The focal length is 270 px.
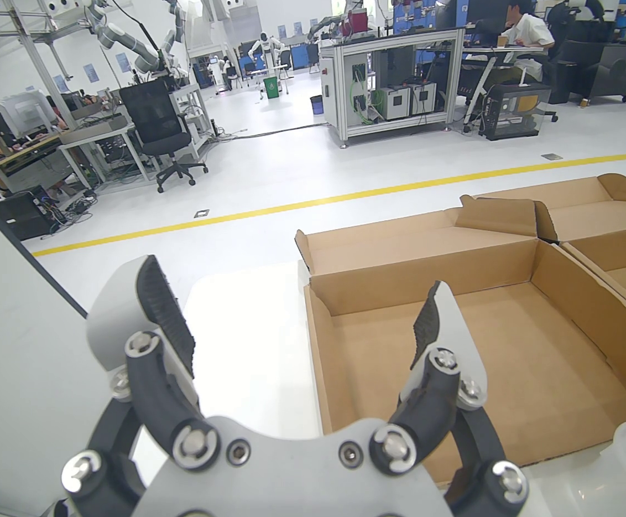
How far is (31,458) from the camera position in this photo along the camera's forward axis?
0.988ft

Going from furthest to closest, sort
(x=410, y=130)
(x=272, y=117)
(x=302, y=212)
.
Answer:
1. (x=272, y=117)
2. (x=410, y=130)
3. (x=302, y=212)

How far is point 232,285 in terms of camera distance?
457mm

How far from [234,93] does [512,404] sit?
23.456ft

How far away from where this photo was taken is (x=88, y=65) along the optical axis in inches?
140.30

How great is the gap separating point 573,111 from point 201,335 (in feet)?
14.767

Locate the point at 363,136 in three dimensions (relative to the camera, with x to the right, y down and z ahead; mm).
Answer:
(583, -1403, 3129)

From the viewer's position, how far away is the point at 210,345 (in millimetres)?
364

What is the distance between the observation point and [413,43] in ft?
8.223

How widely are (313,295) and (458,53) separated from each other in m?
3.355

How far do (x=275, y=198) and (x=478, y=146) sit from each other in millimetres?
1952

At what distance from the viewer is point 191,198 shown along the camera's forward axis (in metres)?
2.528

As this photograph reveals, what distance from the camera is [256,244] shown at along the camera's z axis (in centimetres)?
177.9

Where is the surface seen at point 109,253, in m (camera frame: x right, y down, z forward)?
(-1.612, -0.041, 1.946)

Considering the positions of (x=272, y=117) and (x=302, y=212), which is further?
(x=272, y=117)

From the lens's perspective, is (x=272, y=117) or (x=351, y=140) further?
(x=272, y=117)

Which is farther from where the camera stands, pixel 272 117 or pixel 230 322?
pixel 272 117

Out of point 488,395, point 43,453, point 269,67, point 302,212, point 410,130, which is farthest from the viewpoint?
point 269,67

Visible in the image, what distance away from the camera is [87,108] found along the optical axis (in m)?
3.137

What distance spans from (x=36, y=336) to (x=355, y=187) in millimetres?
2136

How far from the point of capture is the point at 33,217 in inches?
92.87

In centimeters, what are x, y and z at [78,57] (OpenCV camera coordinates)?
(-349.4, -302.7, 351.2)

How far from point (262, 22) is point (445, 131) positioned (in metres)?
4.976
